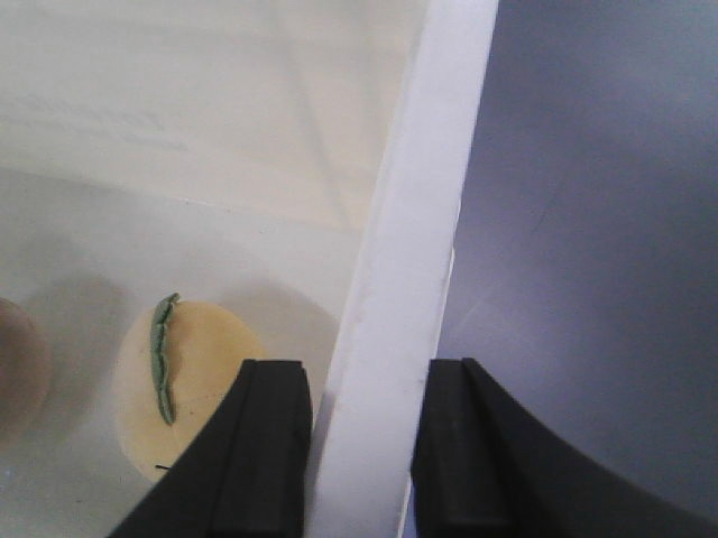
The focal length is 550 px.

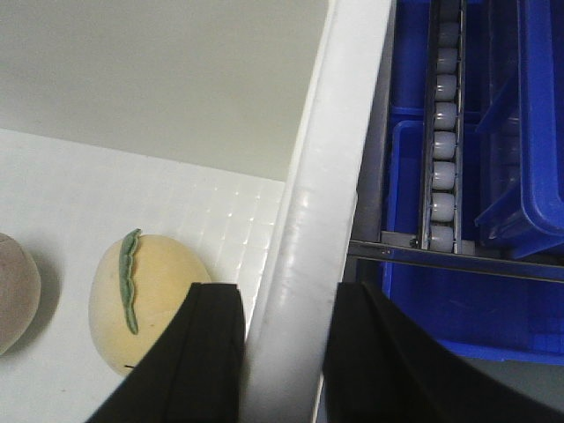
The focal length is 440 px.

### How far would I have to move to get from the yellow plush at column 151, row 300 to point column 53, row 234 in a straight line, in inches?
5.6 inches

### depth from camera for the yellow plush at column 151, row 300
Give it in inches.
10.1 inches

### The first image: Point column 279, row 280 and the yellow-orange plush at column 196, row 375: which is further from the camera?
point column 279, row 280

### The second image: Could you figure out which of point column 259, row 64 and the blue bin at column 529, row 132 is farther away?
the blue bin at column 529, row 132

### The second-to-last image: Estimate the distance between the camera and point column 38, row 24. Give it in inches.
8.7 inches

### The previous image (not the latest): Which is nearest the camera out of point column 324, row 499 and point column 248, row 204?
point column 324, row 499

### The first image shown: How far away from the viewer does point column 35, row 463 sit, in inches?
11.8 inches

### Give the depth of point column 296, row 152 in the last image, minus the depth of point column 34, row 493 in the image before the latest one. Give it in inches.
-7.1 inches

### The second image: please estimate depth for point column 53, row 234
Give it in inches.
13.7 inches

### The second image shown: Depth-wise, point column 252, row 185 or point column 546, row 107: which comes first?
point column 546, row 107

